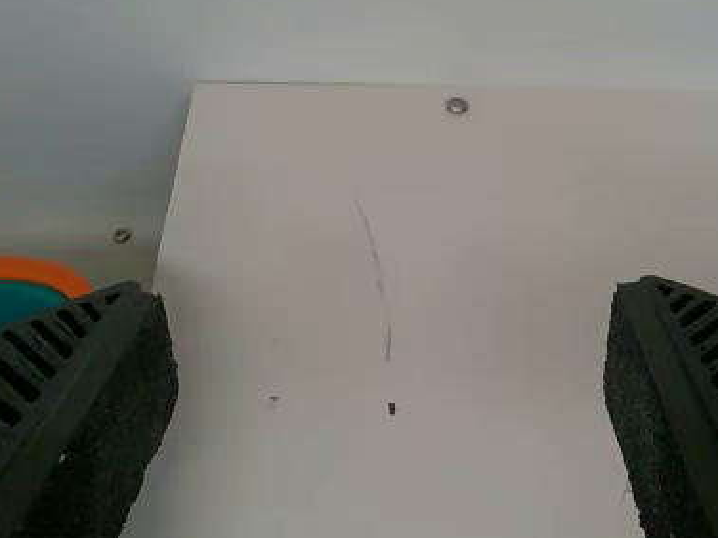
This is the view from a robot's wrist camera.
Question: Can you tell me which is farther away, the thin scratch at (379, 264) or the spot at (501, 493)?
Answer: The thin scratch at (379, 264)

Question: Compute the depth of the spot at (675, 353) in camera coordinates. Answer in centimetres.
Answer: 9.6 centimetres

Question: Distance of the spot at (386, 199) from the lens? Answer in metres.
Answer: 0.435 metres

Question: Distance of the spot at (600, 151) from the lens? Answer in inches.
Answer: 17.7 inches

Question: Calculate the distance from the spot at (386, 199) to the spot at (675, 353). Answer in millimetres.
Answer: 344 millimetres

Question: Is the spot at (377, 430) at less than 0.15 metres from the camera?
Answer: No

